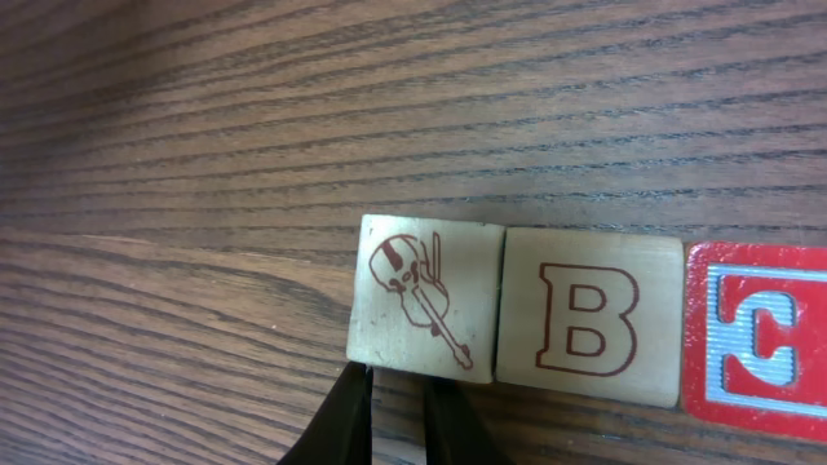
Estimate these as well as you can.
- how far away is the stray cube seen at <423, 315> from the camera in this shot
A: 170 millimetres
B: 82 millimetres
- B
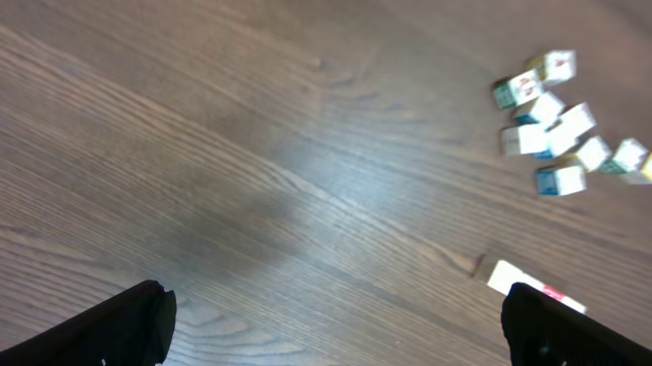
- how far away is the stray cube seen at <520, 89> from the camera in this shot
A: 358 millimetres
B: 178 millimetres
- A
